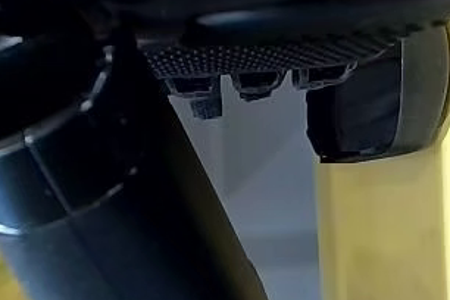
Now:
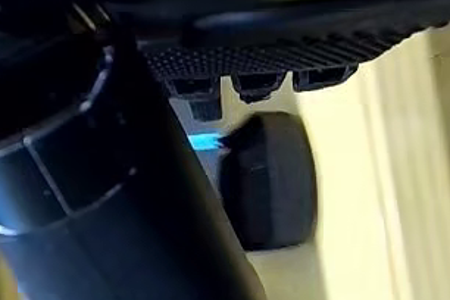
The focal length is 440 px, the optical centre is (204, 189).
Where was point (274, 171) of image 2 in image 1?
[405, 61]
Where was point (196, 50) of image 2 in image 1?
on the gripper
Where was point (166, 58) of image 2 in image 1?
on the gripper
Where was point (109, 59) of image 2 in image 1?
on the gripper
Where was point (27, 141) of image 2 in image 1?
on the gripper
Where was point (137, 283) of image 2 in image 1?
on the gripper
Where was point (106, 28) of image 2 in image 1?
on the gripper
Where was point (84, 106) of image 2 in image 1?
on the gripper
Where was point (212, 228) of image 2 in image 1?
on the gripper
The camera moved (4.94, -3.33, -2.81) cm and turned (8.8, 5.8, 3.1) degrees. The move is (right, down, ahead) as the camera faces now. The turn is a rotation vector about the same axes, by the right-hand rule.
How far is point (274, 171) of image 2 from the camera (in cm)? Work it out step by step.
Match in image 1: (405, 61)
Lens distortion: small
Corrected for the turn = (405, 61) rotated by (-8.8, -5.8, -3.1) degrees = (343, 126)
Parallax in x = 343 - 274 = 69 px
Pixels from centre = 343 - 204 = 139 px
Depth = (focal length * move right - pixels from centre * move ahead) / parallax = (440 * 4.94 - 139 * (-2.81)) / 69 = (2173.6 - (-390.59)) / 69 = 2564.19 / 69 = 37.2 cm
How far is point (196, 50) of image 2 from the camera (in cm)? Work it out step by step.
Match in image 1: it moves with the camera, so can't triangulate
Depth ≈ 6.7 cm
